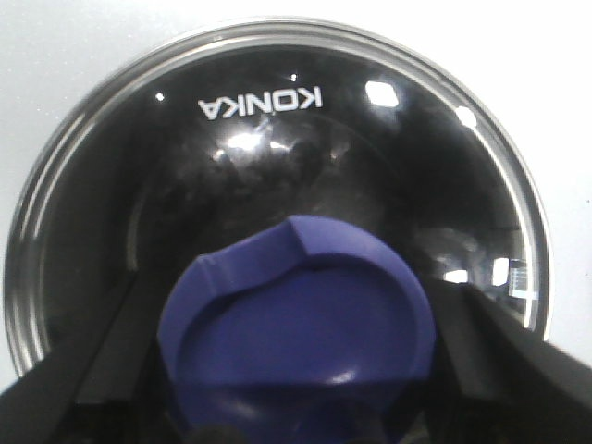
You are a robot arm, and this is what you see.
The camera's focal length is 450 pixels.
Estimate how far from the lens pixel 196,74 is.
It's roughly 14.4 centimeters from the lens.

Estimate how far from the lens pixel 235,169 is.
It's roughly 15.2 centimeters from the lens.

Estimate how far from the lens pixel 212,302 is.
It's roughly 8.4 centimeters from the lens.

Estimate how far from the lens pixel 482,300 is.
It's roughly 9.5 centimeters from the lens.

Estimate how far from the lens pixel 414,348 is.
It's roughly 8.6 centimeters from the lens.

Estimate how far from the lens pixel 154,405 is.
It's roughly 8.3 centimeters from the lens.

